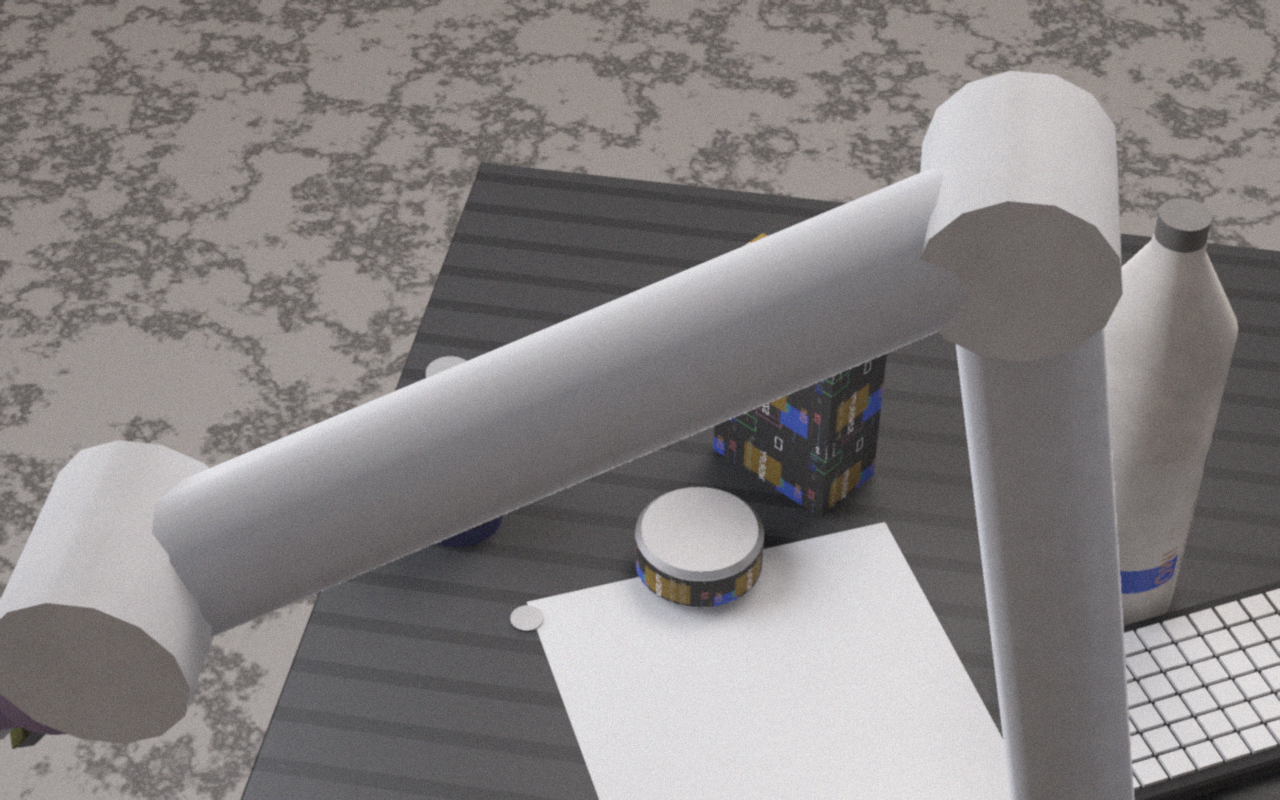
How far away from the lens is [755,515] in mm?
1487

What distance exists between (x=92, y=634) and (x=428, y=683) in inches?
30.94

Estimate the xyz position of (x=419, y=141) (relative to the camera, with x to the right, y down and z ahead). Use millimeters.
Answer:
(-331, -388, 3371)

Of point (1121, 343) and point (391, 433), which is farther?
point (1121, 343)

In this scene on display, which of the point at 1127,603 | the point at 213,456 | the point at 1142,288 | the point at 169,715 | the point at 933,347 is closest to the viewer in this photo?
the point at 169,715

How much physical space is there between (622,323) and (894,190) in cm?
9.4

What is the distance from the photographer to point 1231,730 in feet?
4.525

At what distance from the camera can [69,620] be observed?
643mm

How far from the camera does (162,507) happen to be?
2.197 feet

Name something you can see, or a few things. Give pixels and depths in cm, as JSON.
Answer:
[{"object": "bottle", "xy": [1164, 398], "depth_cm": 131.6}]

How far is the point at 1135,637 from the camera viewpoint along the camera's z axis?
4.703ft

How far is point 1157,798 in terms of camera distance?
1345 mm

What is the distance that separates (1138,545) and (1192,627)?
8.1 cm

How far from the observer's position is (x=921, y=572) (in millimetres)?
1497

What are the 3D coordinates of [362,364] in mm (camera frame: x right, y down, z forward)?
(-371, -47, 3000)

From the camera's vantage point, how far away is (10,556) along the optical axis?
273.7 cm

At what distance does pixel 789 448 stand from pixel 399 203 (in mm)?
1826
